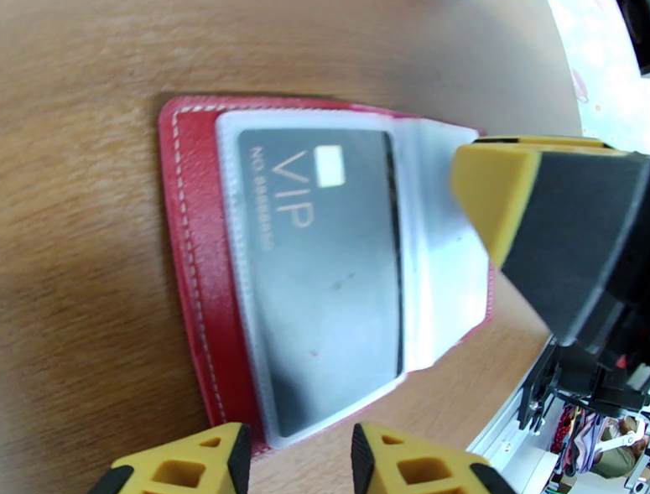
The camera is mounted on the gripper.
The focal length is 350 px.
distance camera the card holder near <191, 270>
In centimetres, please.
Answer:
8.0 centimeters.
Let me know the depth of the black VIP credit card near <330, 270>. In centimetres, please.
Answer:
10.3 centimeters.
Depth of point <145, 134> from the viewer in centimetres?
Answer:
7.3 centimeters.
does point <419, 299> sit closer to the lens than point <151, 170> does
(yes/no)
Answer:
No.
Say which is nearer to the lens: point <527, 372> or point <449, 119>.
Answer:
Point <449, 119>.
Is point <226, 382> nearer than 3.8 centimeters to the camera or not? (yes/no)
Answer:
No.
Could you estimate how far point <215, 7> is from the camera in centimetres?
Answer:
7.8 centimeters.
